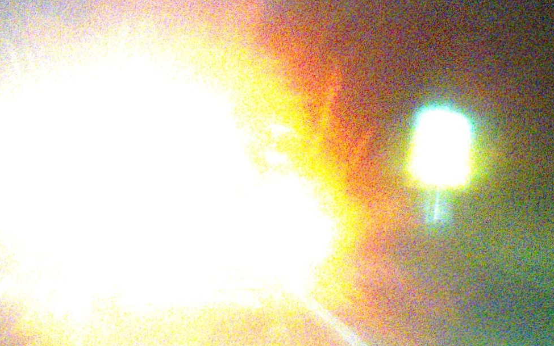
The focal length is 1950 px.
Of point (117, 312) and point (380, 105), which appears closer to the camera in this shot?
point (117, 312)

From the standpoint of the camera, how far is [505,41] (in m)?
40.0

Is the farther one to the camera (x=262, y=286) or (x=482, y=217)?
(x=482, y=217)

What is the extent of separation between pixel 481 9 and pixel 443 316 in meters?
6.29

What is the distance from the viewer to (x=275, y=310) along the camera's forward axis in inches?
660

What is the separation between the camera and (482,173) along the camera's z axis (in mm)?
40135

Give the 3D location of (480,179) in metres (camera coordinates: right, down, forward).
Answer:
(4.17, 0.13, 40.15)

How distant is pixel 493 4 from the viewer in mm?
40050

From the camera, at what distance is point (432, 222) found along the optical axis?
40.2m

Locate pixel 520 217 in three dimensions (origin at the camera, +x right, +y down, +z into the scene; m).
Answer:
(4.97, 0.91, 40.02)

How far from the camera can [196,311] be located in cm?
1640

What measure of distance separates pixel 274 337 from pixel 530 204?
23.9m

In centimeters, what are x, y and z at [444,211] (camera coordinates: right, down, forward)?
(343, 78, 4015)

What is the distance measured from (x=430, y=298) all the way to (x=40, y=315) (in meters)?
24.2

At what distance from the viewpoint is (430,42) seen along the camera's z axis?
40.3 meters

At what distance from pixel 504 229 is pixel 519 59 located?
11.4 ft

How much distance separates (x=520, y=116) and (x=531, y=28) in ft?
5.88

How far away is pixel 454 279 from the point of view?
1580 inches

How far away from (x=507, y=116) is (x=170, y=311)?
964 inches

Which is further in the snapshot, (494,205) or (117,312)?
(494,205)

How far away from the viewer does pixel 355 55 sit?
4023 centimetres
